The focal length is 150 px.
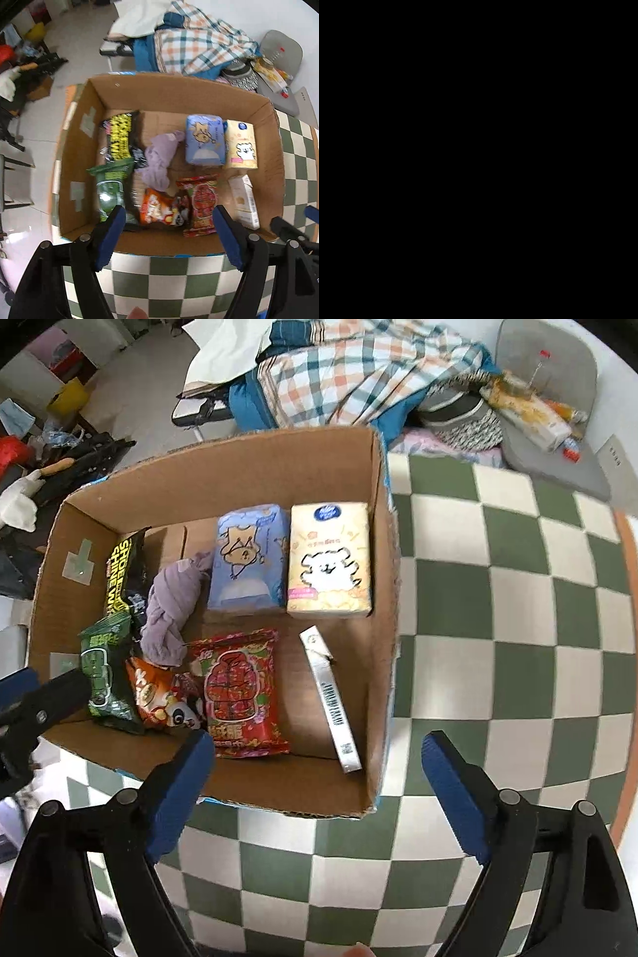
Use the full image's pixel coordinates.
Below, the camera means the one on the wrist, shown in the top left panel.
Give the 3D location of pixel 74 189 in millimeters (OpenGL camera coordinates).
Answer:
(-131, -45, -202)

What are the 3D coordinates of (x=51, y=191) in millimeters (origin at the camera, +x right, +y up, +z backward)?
(-244, -67, -268)

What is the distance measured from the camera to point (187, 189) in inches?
9.39

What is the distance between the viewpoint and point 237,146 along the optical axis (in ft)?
0.787

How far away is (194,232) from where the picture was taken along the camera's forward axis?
219 mm

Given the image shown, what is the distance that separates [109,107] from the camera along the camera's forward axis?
285 mm

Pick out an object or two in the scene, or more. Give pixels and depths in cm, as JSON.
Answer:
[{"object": "blue tissue pack", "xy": [205, 140], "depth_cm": 26.0}, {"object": "black-and-yellow packet", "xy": [121, 137], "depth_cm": 25.0}, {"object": "green packet", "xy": [113, 186], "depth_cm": 21.7}, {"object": "red snack bag", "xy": [203, 201], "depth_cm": 23.5}, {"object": "orange snack bag", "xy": [159, 209], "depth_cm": 21.6}, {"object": "white carton", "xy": [244, 201], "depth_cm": 22.5}]

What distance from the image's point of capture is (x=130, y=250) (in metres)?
0.150

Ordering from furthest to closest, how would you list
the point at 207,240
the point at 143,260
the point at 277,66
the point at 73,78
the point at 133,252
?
the point at 73,78 > the point at 277,66 > the point at 143,260 > the point at 207,240 > the point at 133,252

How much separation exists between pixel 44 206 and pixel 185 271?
1.182 metres

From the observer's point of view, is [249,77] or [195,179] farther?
[249,77]

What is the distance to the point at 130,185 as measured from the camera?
25.2 cm

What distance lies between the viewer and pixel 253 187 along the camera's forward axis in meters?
0.250

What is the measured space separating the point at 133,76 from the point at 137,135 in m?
0.104

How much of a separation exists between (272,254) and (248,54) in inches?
36.83

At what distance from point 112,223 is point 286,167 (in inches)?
16.50

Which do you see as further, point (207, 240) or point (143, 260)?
point (143, 260)

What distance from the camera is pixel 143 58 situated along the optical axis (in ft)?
2.370
